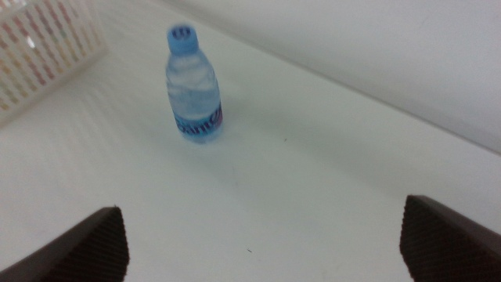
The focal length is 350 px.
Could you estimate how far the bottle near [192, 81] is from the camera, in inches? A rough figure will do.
Roughly 16 in.
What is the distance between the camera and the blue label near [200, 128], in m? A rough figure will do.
Roughly 0.48 m.
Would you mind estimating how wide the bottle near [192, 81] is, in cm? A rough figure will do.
Roughly 6 cm.
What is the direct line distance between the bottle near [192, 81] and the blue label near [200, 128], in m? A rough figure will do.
Roughly 0.08 m.
